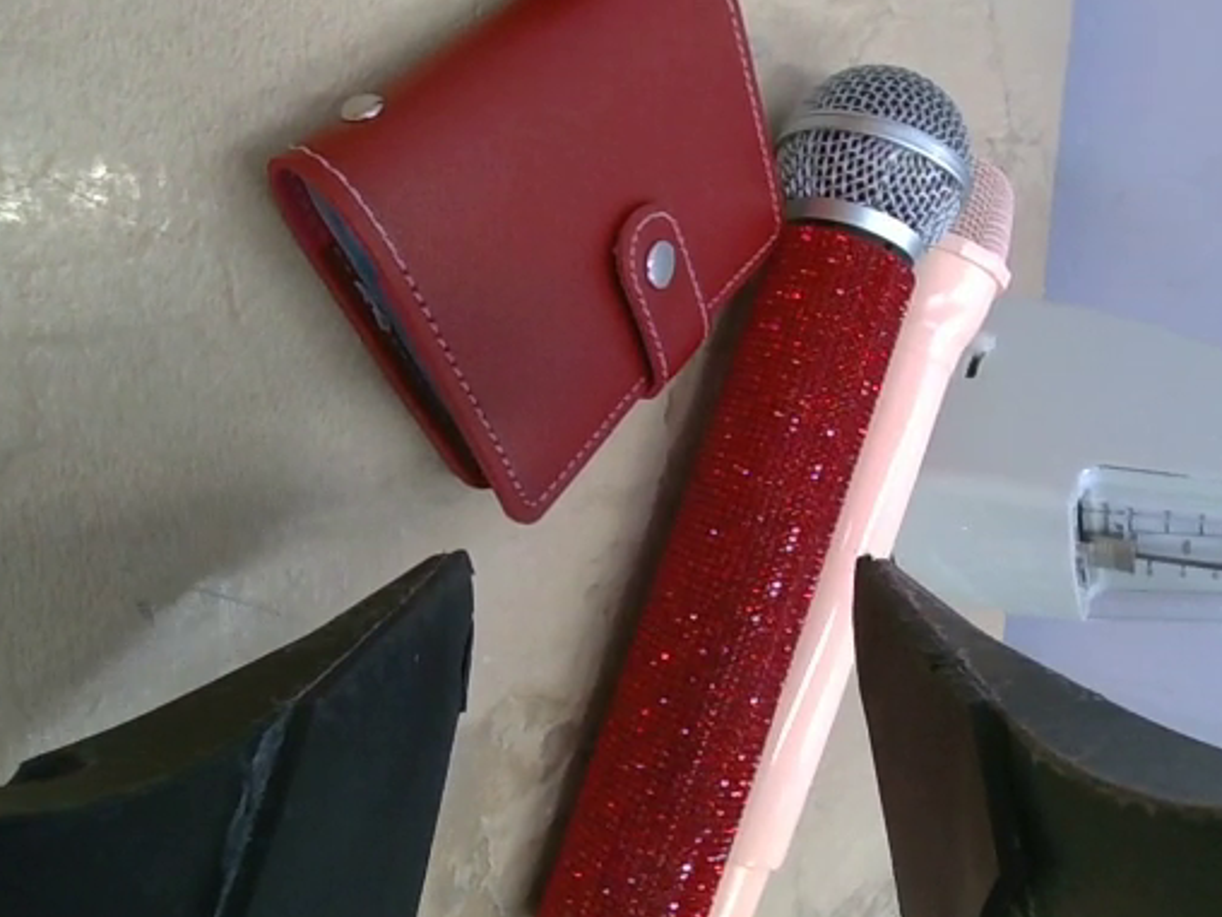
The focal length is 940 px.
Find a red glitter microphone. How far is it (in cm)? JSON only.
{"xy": [744, 586], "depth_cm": 21.7}
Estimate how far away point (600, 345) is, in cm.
18.1
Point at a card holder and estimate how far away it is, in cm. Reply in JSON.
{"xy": [530, 198], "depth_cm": 16.0}
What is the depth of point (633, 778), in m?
0.21
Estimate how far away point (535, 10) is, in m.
0.16
